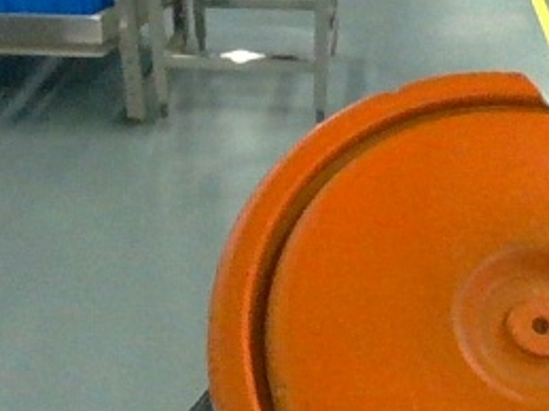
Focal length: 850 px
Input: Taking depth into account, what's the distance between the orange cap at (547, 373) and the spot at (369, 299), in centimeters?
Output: 1.5 centimeters
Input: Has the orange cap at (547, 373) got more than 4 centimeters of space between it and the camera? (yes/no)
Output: yes
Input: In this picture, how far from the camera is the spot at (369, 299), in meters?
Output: 0.066 meters
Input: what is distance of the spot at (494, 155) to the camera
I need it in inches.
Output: 2.7 inches
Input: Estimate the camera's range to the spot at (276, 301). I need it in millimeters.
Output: 67 millimeters
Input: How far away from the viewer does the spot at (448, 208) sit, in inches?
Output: 2.6 inches
